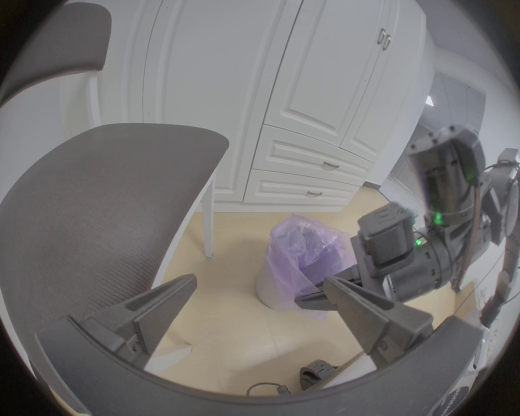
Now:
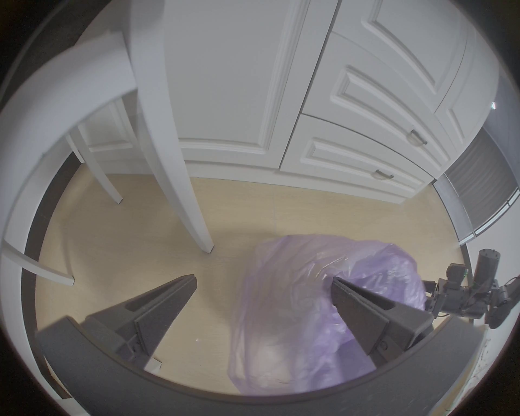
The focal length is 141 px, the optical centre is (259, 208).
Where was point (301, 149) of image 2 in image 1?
[254, 188]
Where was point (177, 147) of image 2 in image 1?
[206, 194]
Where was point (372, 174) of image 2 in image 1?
[306, 195]
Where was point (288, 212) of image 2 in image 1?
[252, 229]
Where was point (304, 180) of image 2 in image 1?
[260, 207]
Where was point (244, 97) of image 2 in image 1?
[220, 163]
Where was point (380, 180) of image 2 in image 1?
[314, 198]
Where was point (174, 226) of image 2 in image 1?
[177, 244]
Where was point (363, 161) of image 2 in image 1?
[296, 188]
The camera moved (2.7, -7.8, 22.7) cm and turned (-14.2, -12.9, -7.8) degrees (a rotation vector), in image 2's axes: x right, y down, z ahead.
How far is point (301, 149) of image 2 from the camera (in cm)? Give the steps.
Same point in image 1: (254, 188)
Lens distortion: small
With the camera's turn undone = (254, 188) rotated by (14.2, 12.9, 7.8) degrees = (293, 151)
Parallax in x = 293 - 301 = -8 px, too small to triangulate
Depth by eye: about 35.8 cm
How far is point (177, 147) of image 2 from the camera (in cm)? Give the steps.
Same point in image 1: (206, 194)
Lens distortion: too large to triangulate
Depth by eye: about 10.6 cm
